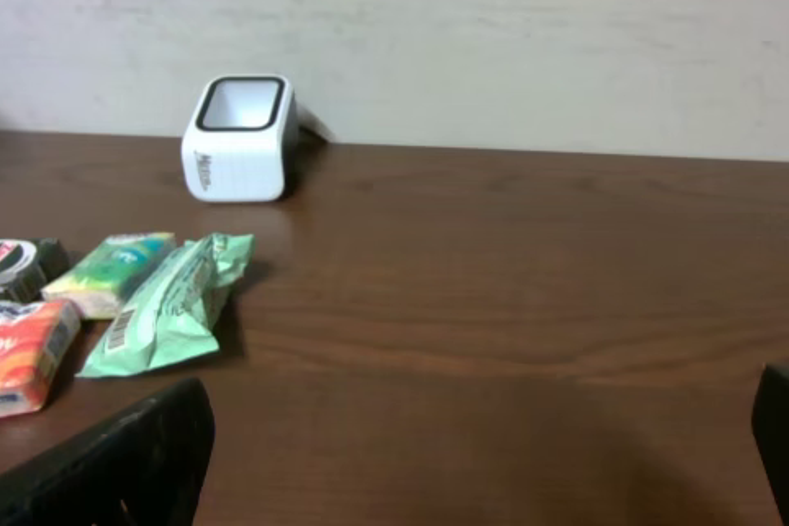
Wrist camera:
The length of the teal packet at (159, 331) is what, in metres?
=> 0.105
